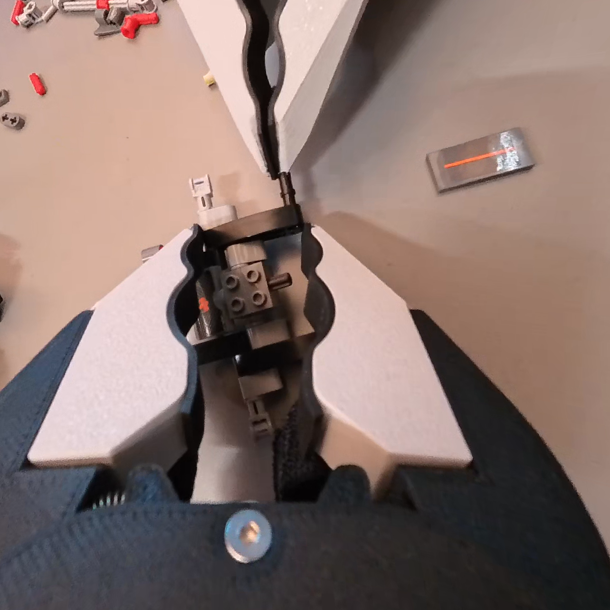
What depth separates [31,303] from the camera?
17.4cm

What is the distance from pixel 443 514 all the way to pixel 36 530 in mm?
57

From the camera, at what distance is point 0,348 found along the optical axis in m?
0.173

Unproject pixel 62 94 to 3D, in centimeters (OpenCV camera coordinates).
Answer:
(-13.8, -12.0, 18.9)

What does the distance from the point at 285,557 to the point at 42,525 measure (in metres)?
0.034

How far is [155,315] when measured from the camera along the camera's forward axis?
8.7cm

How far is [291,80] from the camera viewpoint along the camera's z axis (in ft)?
0.371

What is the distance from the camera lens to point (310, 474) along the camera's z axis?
14.3cm

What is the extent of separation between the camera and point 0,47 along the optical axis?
20.3 cm

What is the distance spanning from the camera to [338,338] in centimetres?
8.7

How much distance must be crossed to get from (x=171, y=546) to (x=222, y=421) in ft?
0.345

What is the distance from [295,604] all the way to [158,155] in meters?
0.181

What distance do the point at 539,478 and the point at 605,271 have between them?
101mm

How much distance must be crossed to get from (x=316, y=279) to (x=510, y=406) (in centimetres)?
5.0

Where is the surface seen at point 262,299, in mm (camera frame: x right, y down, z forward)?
(-15, -3, 127)

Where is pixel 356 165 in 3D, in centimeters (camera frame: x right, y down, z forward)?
(2.0, -5.8, 15.7)

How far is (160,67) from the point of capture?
180 millimetres

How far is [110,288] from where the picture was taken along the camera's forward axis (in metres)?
0.168
